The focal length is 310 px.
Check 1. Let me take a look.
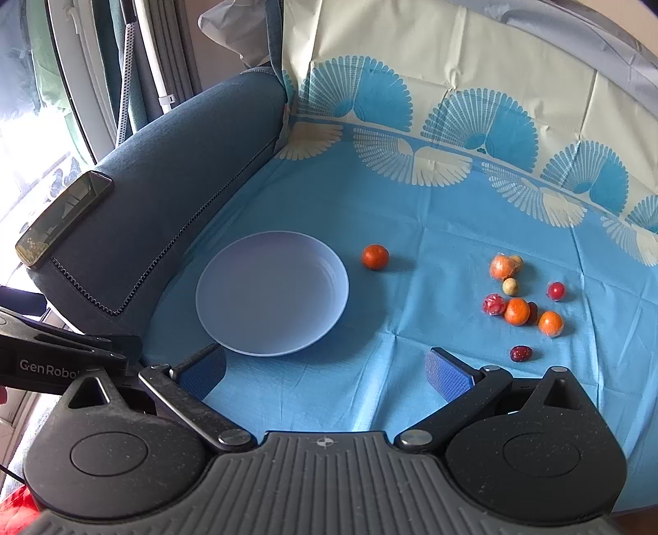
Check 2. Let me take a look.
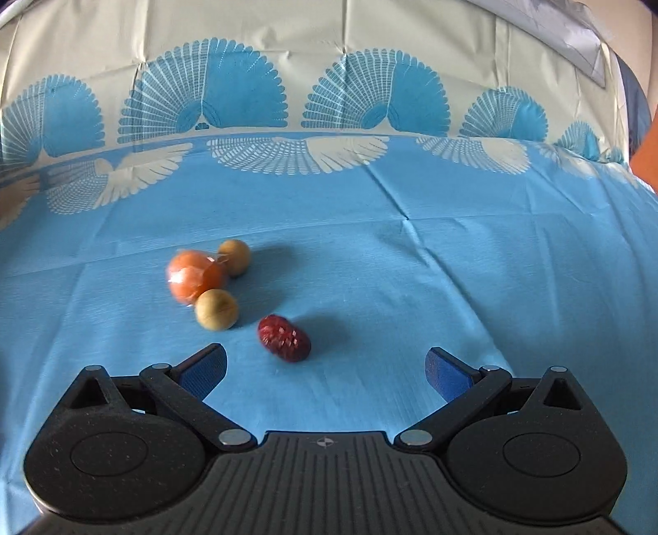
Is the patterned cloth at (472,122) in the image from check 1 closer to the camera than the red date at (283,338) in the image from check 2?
No.

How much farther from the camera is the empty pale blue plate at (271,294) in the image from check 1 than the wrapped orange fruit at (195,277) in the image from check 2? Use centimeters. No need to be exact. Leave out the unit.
22

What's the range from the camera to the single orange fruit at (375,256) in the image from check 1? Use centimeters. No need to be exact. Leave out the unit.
42

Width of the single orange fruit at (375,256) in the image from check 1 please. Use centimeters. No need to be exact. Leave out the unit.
4

